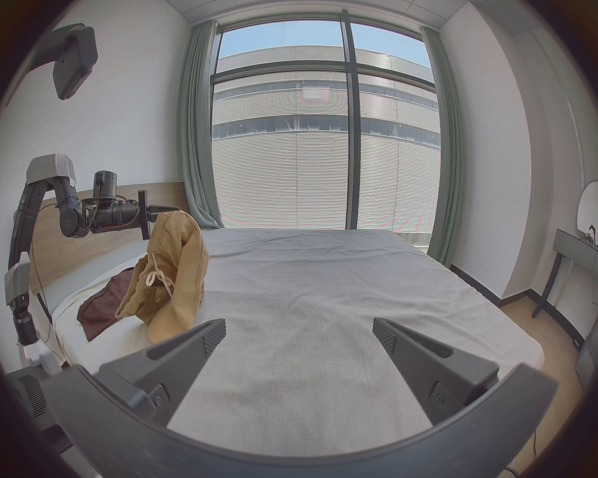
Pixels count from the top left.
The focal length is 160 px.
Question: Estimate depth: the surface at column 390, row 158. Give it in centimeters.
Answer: 127.9 centimeters

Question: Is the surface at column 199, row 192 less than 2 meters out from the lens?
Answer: yes

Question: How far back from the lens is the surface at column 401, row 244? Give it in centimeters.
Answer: 105.4 centimeters

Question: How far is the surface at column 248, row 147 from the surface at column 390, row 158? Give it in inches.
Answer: 52.2 inches

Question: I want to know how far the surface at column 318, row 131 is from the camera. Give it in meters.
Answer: 1.331 meters

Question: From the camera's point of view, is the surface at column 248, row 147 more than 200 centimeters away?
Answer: no

